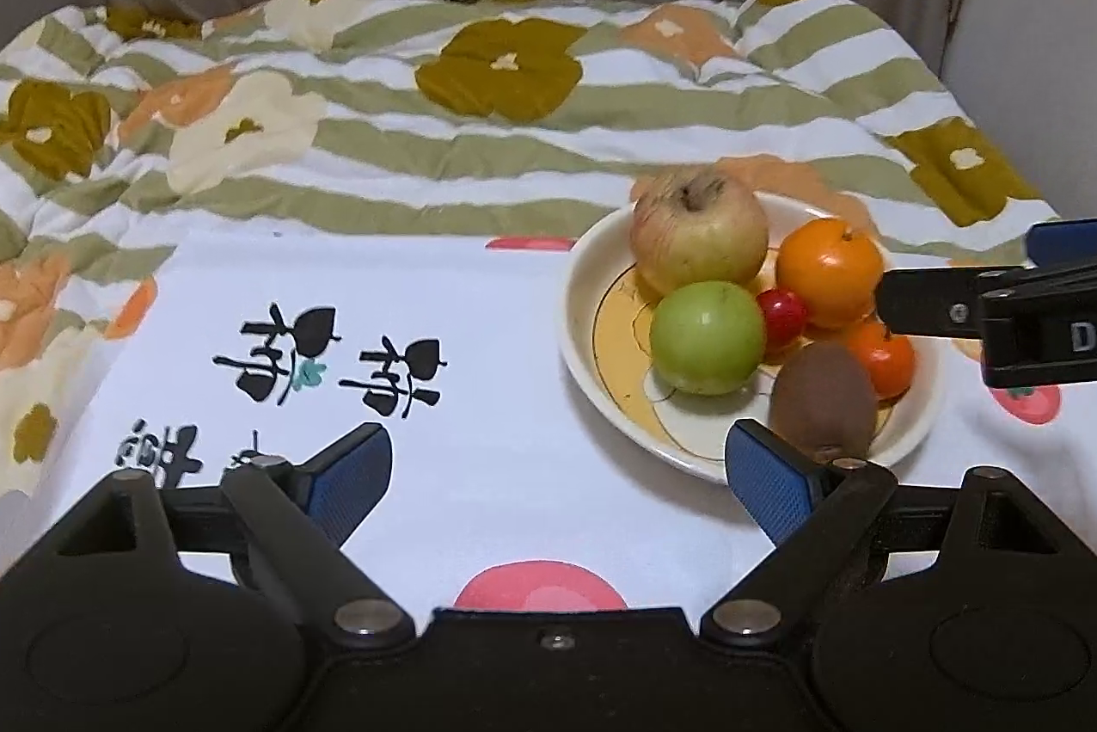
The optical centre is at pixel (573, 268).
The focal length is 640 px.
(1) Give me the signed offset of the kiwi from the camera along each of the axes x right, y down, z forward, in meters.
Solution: (0.110, 0.052, 0.247)
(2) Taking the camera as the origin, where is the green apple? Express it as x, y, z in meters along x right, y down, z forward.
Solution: (0.064, 0.021, 0.270)
